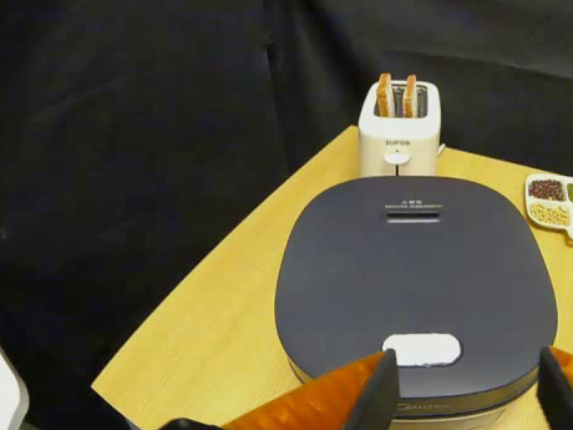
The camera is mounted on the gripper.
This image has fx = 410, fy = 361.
Could you estimate how far point (450, 241) is from the camera?
Answer: approximately 278 mm
What distance separates the toaster at pixel (399, 132) from the camera?
Answer: approximately 496 mm
What is the depth value of the cooker at pixel (416, 288)?
Answer: approximately 251 mm
What distance is there between the toaster at pixel (399, 132) and the cooker at pixel (416, 288)?
Answer: approximately 309 mm
Compute the depth of point (498, 40) in camera coordinates.
Answer: approximately 605 mm
Order point (260, 308) and point (346, 138) by distance to the camera: which is closest?
Answer: point (260, 308)
Figure out whether point (541, 151) or point (346, 293) is nearer the camera.
Answer: point (346, 293)
